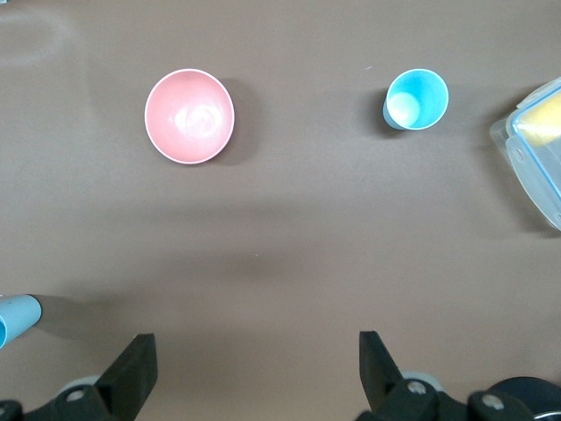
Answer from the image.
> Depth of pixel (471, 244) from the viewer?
52.4 cm or so.
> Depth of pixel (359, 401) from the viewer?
57.4 cm or so.
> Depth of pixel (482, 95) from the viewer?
49.9 cm or so.
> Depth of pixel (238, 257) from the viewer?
56.8 cm or so.
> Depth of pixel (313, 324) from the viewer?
56.7 cm or so.
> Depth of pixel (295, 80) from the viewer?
52.5 cm or so.
